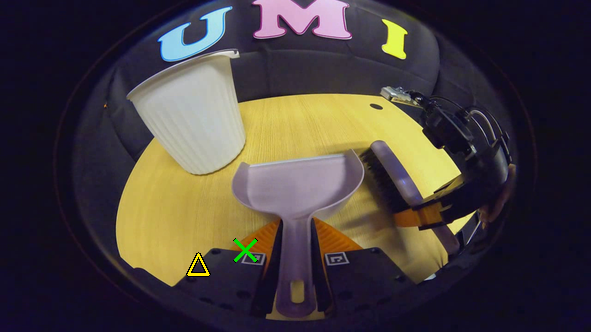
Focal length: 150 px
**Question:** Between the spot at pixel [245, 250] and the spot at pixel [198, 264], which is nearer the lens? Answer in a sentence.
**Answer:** Of the spot at pixel [198, 264] and the spot at pixel [245, 250], the lower depth value goes to the spot at pixel [198, 264].

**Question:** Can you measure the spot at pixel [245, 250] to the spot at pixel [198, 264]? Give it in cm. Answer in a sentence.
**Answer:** In the real scene, the spot at pixel [245, 250] and the spot at pixel [198, 264] are separated by 3.8 cm, point to point.

